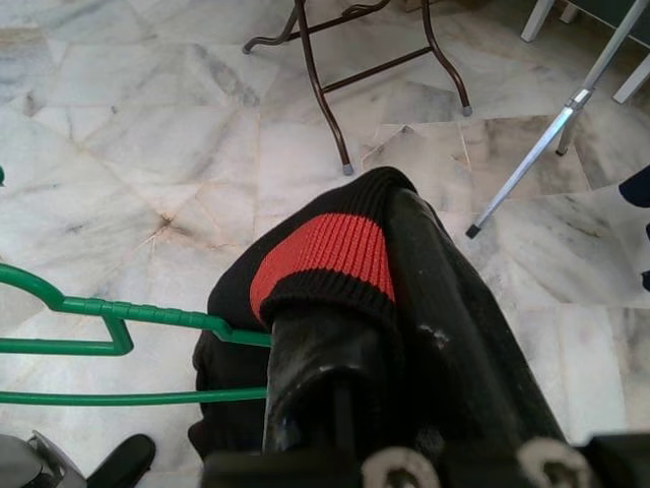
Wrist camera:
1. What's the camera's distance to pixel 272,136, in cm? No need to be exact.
Roughly 112 cm.
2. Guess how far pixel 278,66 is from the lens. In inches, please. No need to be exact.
It's about 50 in away.
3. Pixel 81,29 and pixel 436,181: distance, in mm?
I get 1222 mm.
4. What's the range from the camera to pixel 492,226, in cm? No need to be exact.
I'd say 101 cm.
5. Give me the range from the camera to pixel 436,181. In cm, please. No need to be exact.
It's about 107 cm away.
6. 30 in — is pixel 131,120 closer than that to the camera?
nope
